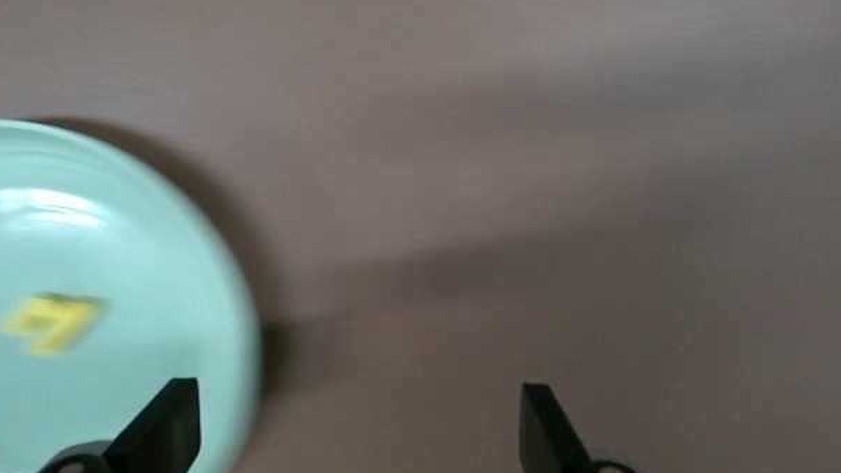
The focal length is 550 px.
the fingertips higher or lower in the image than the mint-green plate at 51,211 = lower
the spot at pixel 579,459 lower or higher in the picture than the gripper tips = lower
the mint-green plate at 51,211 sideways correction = left 14.5 cm
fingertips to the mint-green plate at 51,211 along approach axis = 8.4 cm
